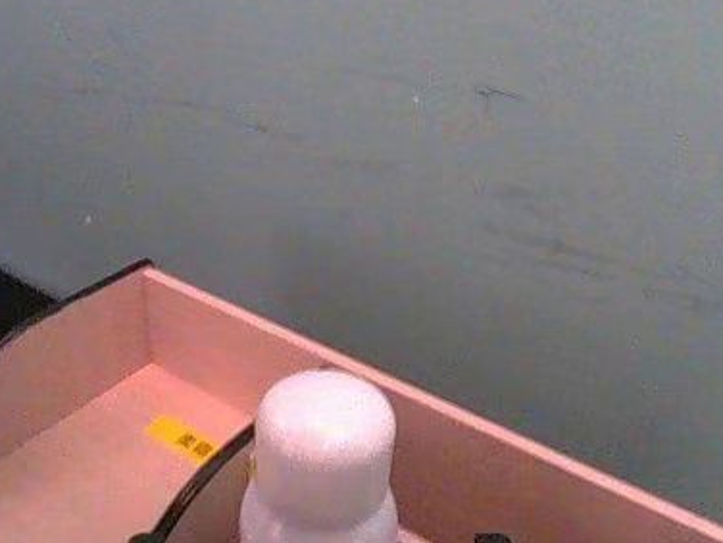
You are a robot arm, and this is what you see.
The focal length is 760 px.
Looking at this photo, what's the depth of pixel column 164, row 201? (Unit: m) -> About 0.462 m.
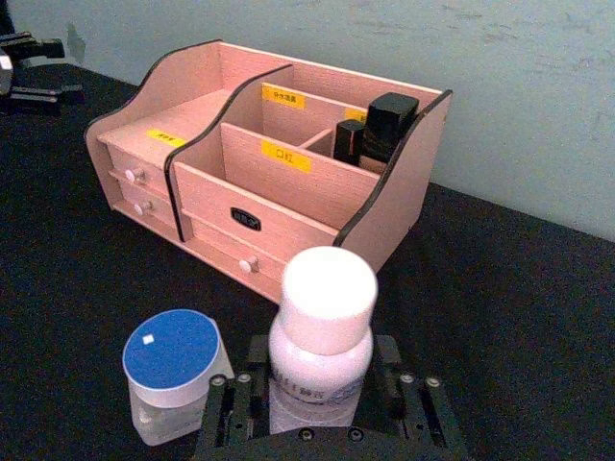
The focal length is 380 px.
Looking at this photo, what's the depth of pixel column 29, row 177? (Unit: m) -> About 0.451 m.
